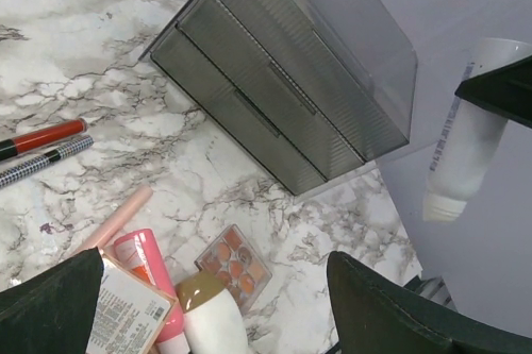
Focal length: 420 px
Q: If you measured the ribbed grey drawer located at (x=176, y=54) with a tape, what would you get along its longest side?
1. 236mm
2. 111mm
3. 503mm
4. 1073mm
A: 1
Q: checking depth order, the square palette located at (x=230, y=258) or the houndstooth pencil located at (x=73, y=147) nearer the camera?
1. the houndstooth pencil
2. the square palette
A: 1
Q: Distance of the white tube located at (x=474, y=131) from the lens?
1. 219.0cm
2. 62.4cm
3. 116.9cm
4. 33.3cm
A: 4
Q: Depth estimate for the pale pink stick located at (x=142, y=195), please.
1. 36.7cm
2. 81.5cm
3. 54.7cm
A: 1
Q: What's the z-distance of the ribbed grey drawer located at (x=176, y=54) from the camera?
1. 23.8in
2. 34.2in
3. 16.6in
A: 3
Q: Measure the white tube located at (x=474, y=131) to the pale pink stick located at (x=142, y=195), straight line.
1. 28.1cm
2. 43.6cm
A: 1
